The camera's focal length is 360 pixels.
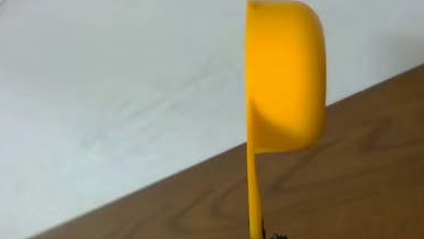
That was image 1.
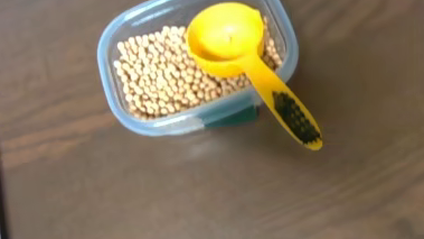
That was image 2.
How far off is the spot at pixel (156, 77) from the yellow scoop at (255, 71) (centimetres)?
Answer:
9.7 cm.
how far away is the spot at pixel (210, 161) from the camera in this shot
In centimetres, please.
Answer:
34.2 cm.
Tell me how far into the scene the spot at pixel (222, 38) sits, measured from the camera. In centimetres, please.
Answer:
32.1 cm.
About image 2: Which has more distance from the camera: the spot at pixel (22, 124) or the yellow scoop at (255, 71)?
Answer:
The spot at pixel (22, 124).
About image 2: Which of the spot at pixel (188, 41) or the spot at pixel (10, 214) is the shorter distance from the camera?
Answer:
The spot at pixel (188, 41).
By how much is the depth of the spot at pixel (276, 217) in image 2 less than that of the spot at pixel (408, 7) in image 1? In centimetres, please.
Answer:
8.0 cm.
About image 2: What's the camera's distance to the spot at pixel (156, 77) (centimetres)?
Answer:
33.1 cm.
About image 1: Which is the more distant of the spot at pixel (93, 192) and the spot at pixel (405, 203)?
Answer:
The spot at pixel (93, 192).
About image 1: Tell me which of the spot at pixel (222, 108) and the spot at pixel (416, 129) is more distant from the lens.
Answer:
The spot at pixel (222, 108).
